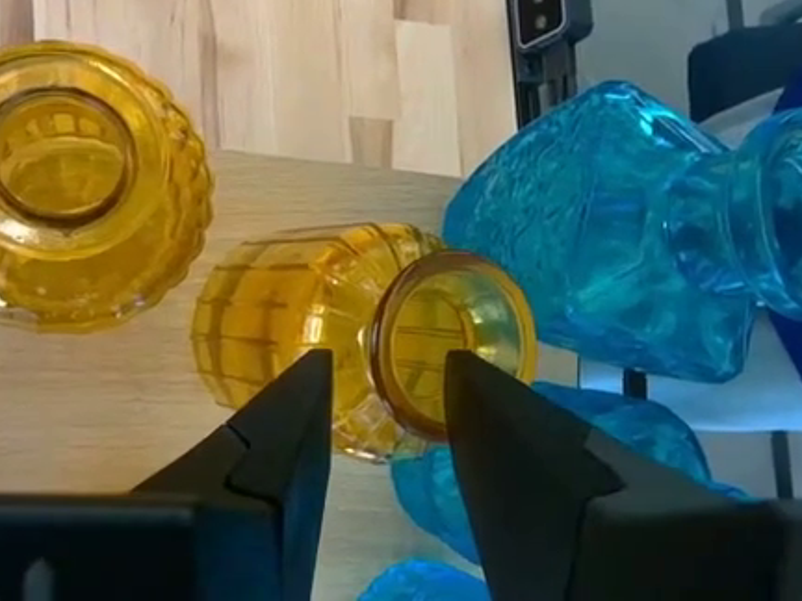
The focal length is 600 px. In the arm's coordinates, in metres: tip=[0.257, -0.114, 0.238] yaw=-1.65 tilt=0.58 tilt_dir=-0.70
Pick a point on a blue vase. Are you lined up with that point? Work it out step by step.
Blue vase: at (658, 230)
Where the gripper would land: (397, 376)
Gap right in the image ≈ 0.075 m
Gap up in the image ≈ 0.032 m
Image right, in the arm's axes = (cos(yaw), sin(yaw)) = (cos(-1.65), sin(-1.65)) = (-0.079, -0.997)
Image up, in the arm's axes = (-sin(yaw), cos(yaw)) = (0.997, -0.079)
Move = gap right × image right + gap up × image up = 0.075 × (-0.079, -0.997) + 0.032 × (0.997, -0.079) = (0.026, -0.077) m
Goal = tip + move = (0.257, -0.114) + (0.026, -0.077) = (0.283, -0.191) m
Length of the move = √(0.026² + (-0.077)²) = 0.081 m
Lined up (within 0.02 m)? 0.081 ≥ 0.02, so no
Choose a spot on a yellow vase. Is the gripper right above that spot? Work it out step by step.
Yellow vase: at (51, 186)
Where the gripper would land: (397, 376)
Gap right in the image ≈ -0.060 m
Gap up in the image ≈ 0.032 m
Image right, in the arm's axes = (cos(yaw), sin(yaw)) = (cos(-1.65), sin(-1.65)) = (-0.079, -0.997)
Image up, in the arm's axes = (-sin(yaw), cos(yaw)) = (0.997, -0.079)
Move = gap right × image right + gap up × image up = -0.060 × (-0.079, -0.997) + 0.032 × (0.997, -0.079) = (0.037, 0.057) m
Goal = tip + move = (0.257, -0.114) + (0.037, 0.057) = (0.294, -0.057) m
Length of the move = √(0.037² + 0.057²) = 0.068 m
Lined up (within 0.02 m)? 0.068 ≥ 0.02, so no
